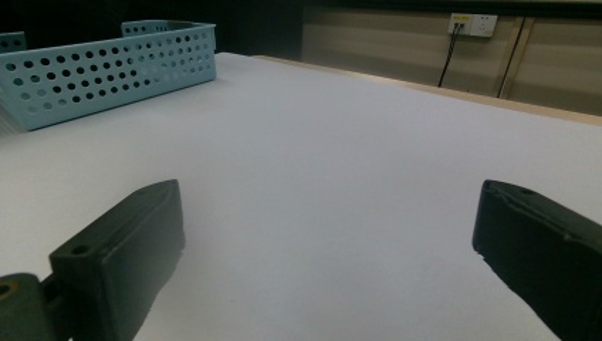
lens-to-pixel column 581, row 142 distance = 11.9 inches
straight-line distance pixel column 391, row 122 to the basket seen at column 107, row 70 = 14.0 inches
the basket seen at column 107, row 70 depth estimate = 15.1 inches
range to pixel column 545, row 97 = 48.6 inches
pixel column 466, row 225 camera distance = 8.3 inches
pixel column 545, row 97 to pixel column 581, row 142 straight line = 47.3 inches
